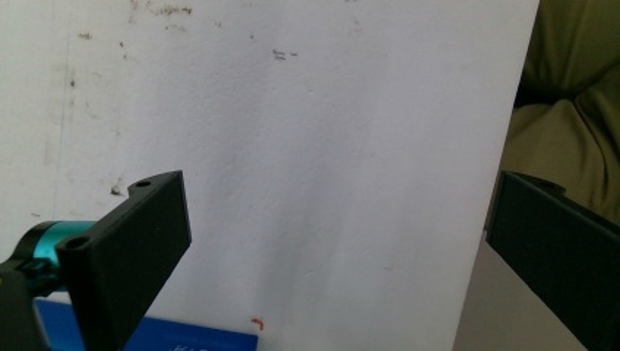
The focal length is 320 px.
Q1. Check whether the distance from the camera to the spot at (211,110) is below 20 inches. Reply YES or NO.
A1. YES

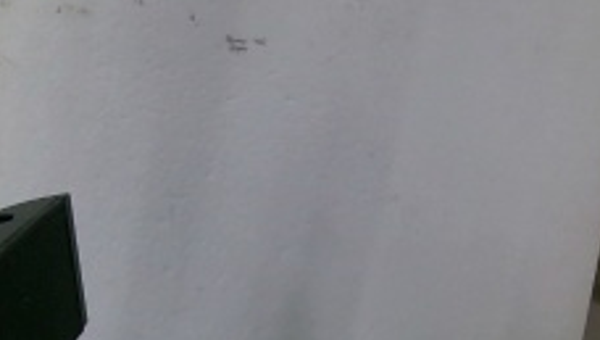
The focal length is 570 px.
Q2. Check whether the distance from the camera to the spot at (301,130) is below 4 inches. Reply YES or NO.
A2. NO

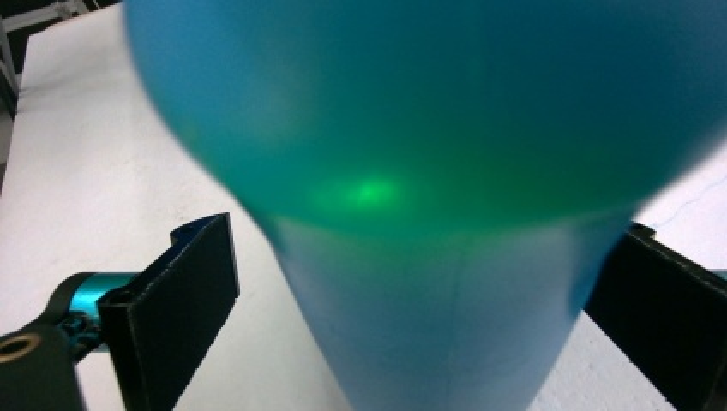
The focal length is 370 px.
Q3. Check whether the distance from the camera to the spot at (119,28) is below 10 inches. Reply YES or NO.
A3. NO

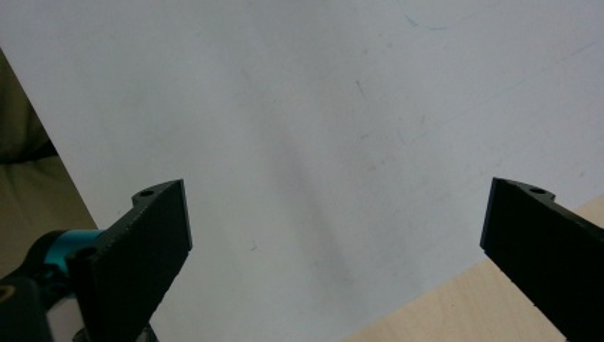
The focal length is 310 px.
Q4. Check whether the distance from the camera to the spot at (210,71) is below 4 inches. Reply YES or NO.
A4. NO

